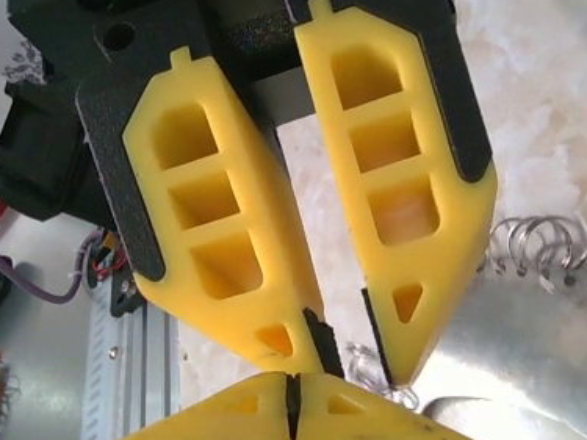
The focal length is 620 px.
Check: pixel (39, 126) nearer than 40 inches to camera? (yes/no)
yes
In three-dimensional space, how far apart are pixel (528, 426) and pixel (257, 387)? [inches]
Roughly 6.5 inches in a straight line.
Depth to pixel (573, 274), please. [inches]
8.8 inches.
what depth is pixel (201, 122) at
[inches]
Roughly 4.5 inches from the viewpoint.
how far apart pixel (573, 274) and pixel (168, 180)
[inches]
About 6.7 inches apart.
which of pixel (528, 426) and pixel (257, 387) does the camera see from farther away
It would be pixel (528, 426).
